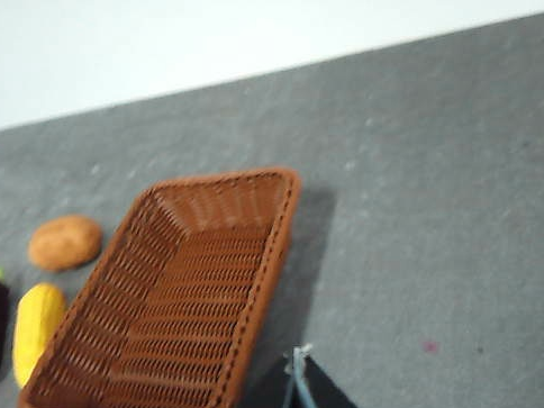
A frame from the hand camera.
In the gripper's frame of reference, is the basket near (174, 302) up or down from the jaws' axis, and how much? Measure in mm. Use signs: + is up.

-143

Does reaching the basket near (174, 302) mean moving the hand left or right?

left

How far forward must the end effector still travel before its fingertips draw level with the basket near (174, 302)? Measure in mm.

345

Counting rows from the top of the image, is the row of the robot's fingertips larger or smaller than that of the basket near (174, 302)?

larger

